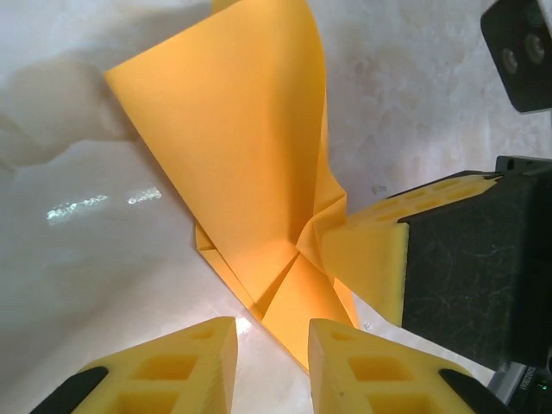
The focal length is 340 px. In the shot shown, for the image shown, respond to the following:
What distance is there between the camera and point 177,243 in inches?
4.65

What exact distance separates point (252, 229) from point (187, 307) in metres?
0.038

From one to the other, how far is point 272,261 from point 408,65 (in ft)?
0.543

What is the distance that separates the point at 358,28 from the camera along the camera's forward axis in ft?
0.609

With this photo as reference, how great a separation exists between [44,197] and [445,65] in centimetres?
27.5

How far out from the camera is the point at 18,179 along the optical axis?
0.090 m

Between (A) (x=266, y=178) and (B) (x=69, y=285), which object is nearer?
(B) (x=69, y=285)

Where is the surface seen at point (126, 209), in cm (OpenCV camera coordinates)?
(-4.6, 0.0, 10.7)

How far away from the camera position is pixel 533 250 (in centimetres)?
9.1

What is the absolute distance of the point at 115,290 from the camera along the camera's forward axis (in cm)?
10.5

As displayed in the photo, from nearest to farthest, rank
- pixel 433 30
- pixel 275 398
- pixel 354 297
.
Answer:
pixel 275 398
pixel 354 297
pixel 433 30

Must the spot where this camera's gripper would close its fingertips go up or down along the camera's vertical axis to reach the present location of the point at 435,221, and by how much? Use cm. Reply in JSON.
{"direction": "up", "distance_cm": 3.1}

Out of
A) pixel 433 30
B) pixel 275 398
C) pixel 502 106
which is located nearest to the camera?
pixel 275 398

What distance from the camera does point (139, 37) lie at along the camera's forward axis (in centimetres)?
11.0

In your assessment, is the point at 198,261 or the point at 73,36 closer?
the point at 73,36

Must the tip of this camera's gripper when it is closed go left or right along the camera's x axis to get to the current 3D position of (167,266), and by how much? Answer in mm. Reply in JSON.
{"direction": "left", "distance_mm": 36}

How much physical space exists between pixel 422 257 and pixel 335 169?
8.5 cm

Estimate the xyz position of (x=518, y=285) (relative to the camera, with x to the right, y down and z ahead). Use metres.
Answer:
(0.068, 0.021, 0.092)

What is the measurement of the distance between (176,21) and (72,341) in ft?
0.357

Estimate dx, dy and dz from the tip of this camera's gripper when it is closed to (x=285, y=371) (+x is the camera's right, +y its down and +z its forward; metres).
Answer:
(0.006, 0.037, 0.056)

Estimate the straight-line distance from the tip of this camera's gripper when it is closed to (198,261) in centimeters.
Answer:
4.3

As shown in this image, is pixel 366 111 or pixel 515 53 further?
pixel 366 111

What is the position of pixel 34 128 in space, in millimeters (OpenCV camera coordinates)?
(-65, -22, 92)

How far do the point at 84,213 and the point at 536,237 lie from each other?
12.7cm

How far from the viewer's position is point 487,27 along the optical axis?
118mm

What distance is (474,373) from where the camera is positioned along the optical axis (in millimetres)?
291

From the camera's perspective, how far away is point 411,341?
22.0cm
